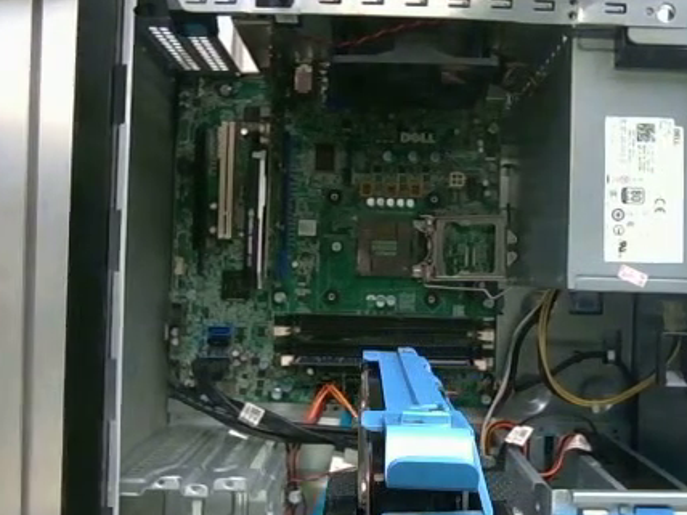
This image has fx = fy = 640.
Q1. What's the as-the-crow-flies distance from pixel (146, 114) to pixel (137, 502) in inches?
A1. I get 9.3 in.

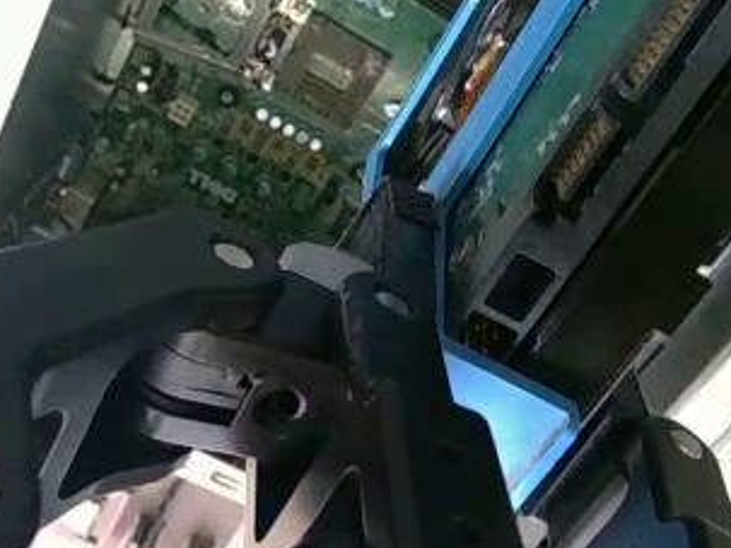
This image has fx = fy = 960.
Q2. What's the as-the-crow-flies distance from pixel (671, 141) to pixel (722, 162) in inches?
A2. I get 0.3 in.

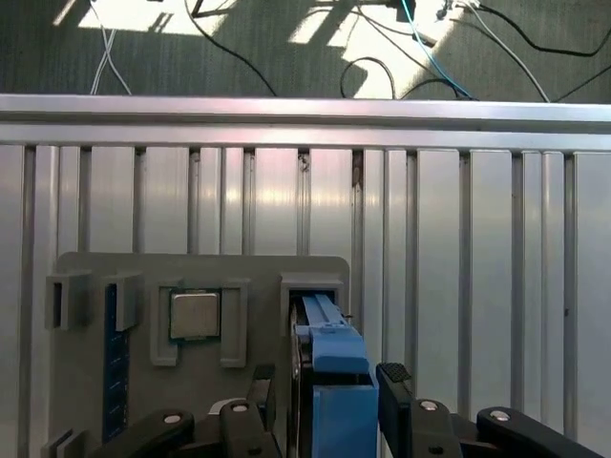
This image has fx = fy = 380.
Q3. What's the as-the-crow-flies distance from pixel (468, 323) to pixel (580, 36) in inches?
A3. I get 52.4 in.

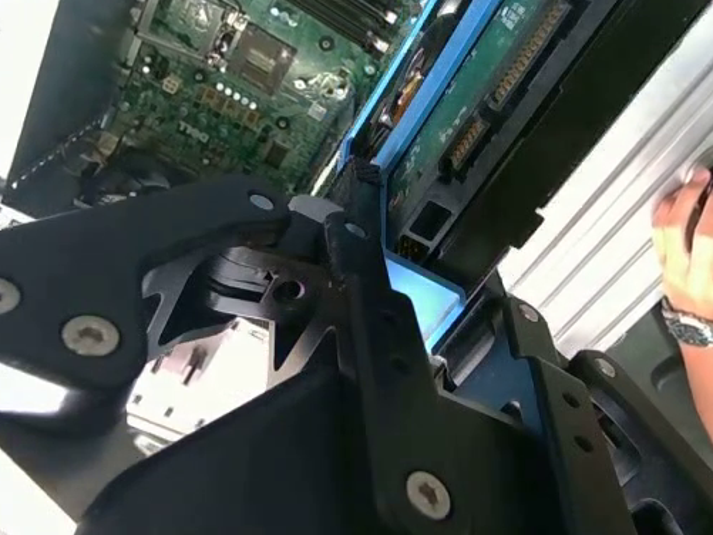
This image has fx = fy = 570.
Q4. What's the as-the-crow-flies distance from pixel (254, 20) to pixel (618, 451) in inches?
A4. I get 16.0 in.

